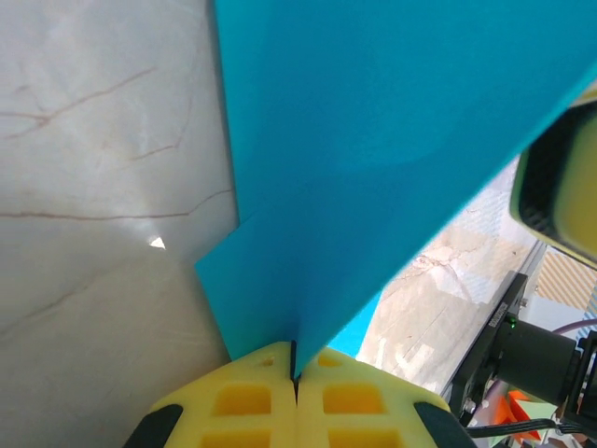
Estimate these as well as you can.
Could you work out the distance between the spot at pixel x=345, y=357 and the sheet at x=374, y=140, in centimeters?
They're about 4.7cm apart.
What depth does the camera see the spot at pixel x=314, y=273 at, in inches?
It's about 2.8in away.
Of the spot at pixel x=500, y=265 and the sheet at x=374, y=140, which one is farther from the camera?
The spot at pixel x=500, y=265 is more distant.
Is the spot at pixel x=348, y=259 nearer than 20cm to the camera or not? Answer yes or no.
yes
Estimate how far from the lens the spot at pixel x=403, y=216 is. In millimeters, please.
59mm from the camera.
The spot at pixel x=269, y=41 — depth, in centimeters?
5.9cm, roughly.
